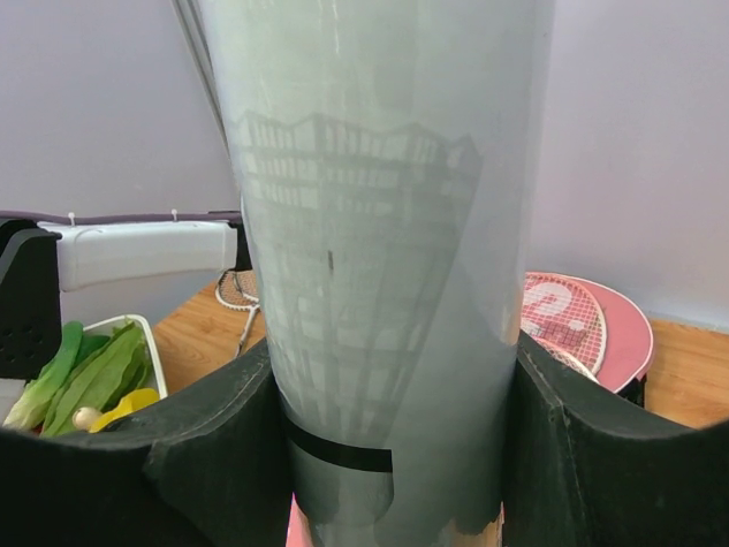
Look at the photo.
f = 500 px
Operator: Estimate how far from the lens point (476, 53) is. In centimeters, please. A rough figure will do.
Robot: ~6 centimeters.
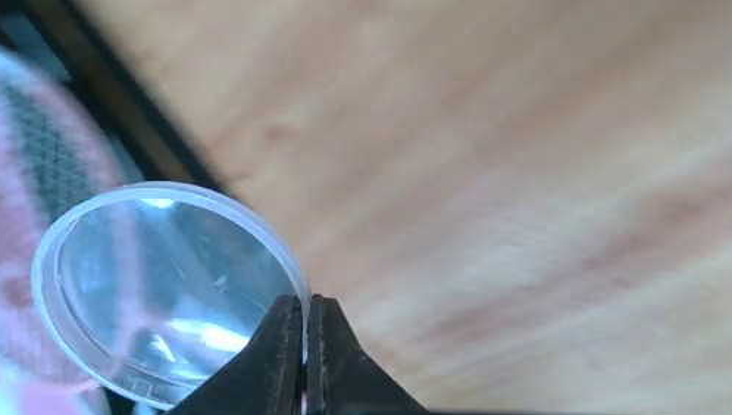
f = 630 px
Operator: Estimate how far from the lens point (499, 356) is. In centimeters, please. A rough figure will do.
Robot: ~26 centimeters.
